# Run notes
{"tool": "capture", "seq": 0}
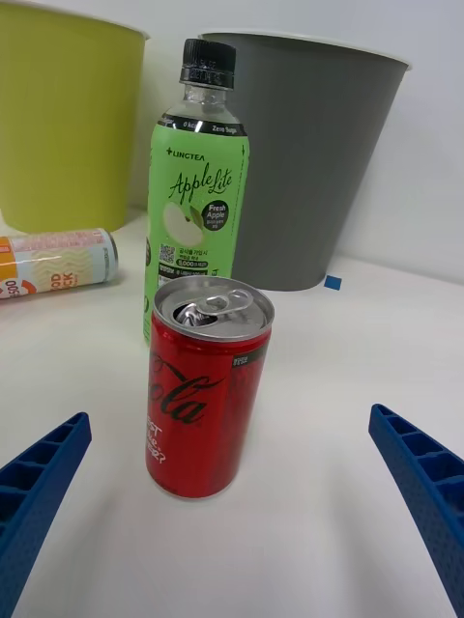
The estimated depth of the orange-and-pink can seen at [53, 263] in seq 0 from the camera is 32.5 cm.
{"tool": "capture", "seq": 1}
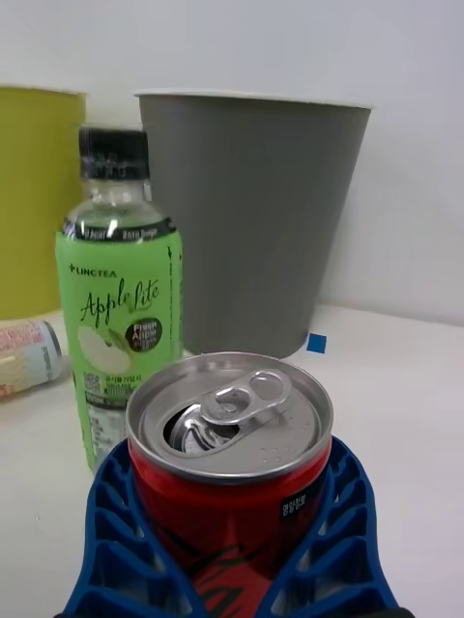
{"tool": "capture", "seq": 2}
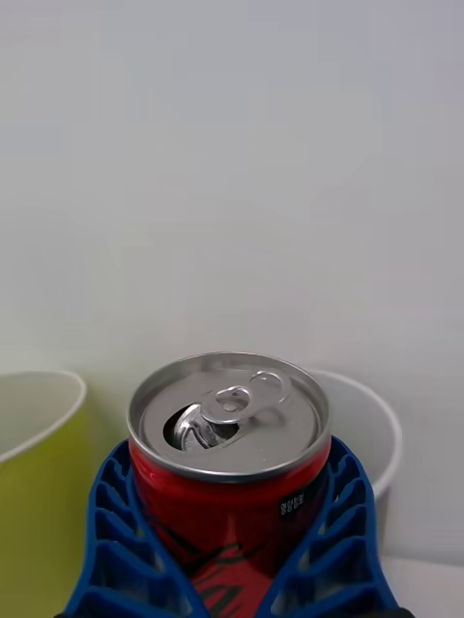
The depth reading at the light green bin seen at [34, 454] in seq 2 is 31.4 cm.
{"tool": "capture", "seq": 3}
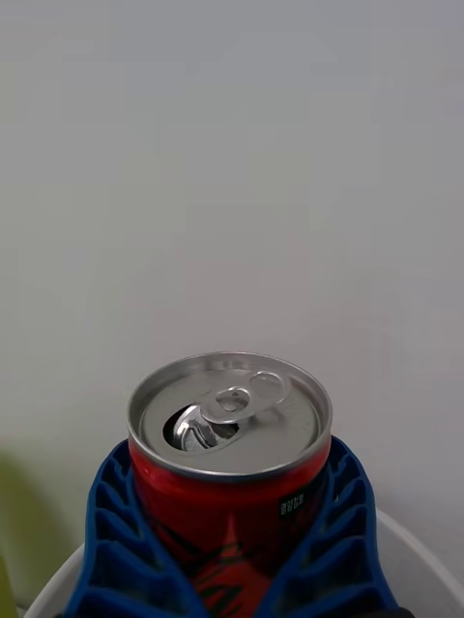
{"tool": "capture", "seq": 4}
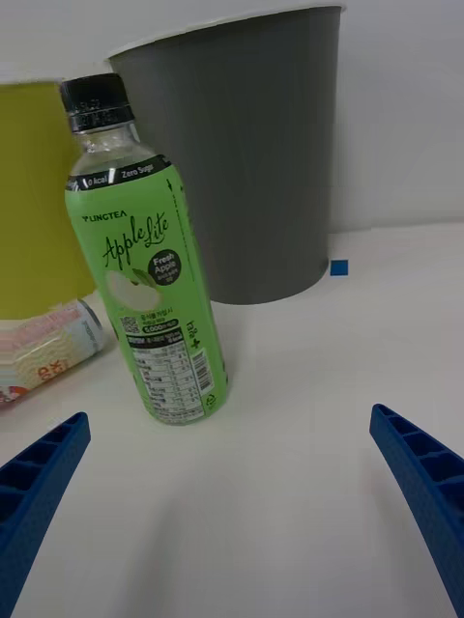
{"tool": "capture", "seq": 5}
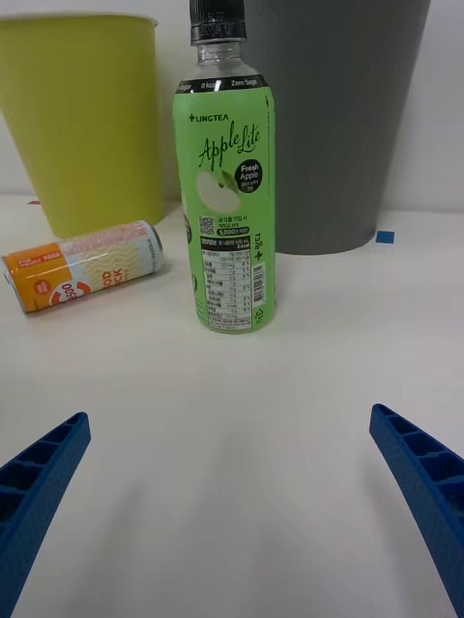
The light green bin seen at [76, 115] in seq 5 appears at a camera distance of 39.8 cm.
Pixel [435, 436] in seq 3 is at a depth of 20.2 cm.
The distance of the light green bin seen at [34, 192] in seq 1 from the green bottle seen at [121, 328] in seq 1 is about 26.9 cm.
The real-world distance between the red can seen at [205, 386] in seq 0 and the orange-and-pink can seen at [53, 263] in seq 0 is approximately 23.4 cm.
